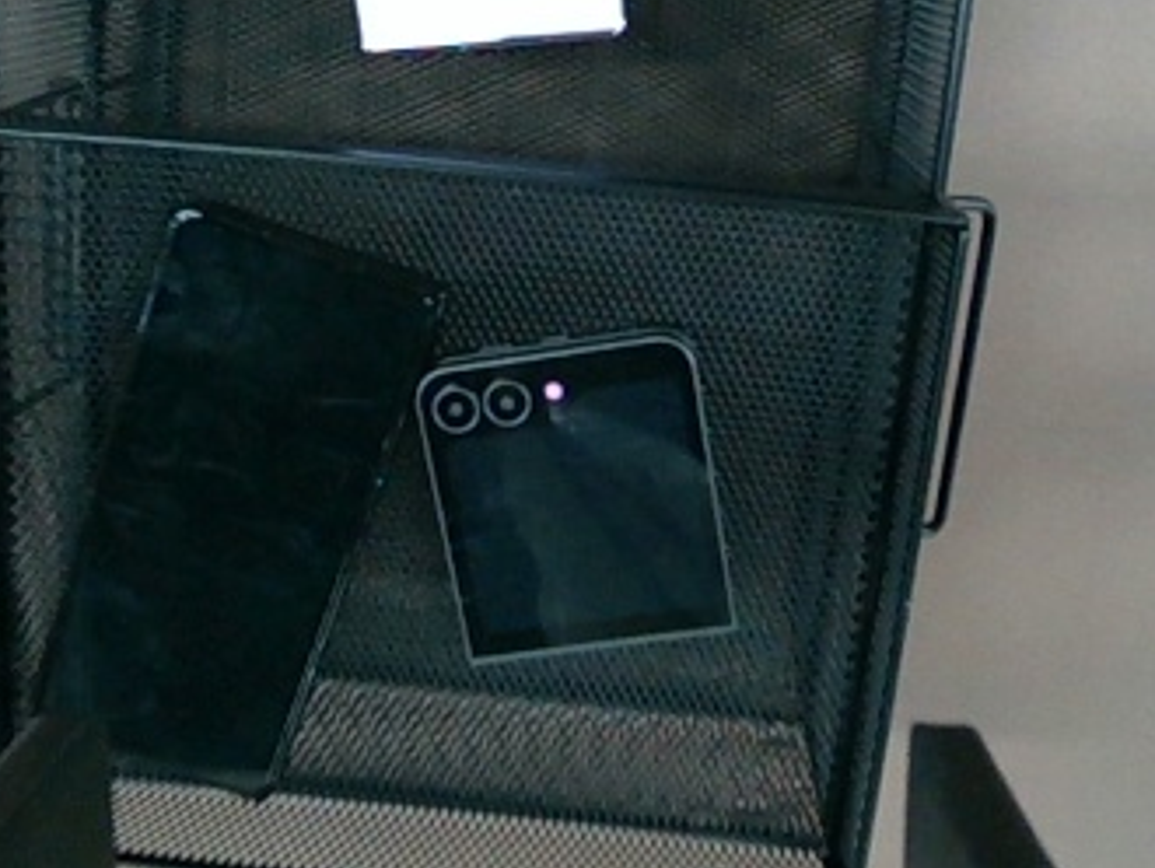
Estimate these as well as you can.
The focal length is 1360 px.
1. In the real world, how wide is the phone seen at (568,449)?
Roughly 2.8 inches.
